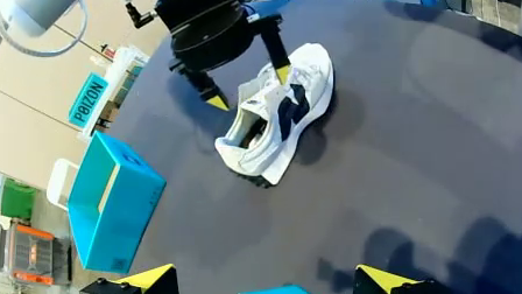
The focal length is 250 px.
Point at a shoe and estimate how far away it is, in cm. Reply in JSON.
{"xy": [275, 111], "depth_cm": 36.8}
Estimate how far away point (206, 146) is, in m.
0.56
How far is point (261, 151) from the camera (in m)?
0.38
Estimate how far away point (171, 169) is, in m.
0.60
